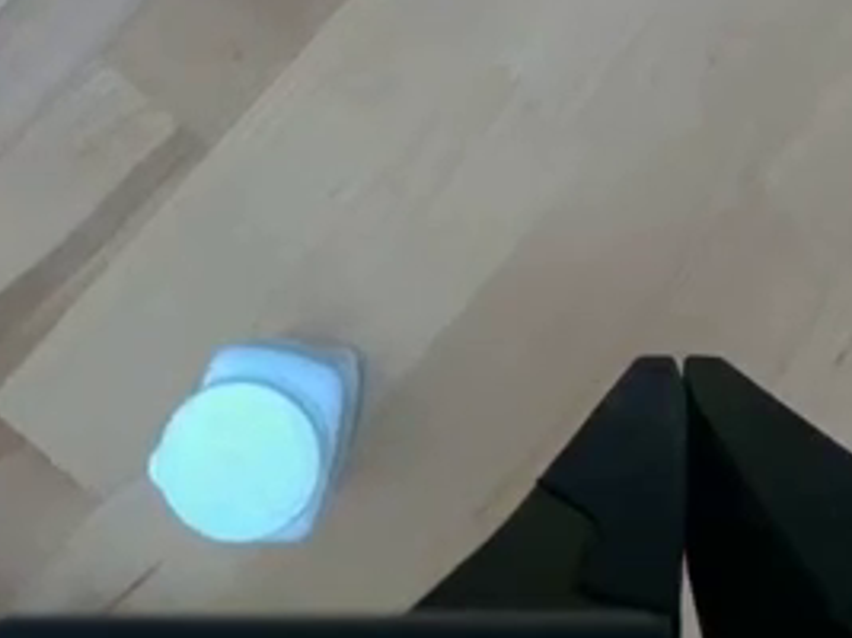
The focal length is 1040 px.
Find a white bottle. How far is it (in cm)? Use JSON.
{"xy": [244, 460], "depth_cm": 25.1}
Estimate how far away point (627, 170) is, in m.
0.348
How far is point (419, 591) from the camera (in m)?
0.337
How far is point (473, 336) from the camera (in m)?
0.341
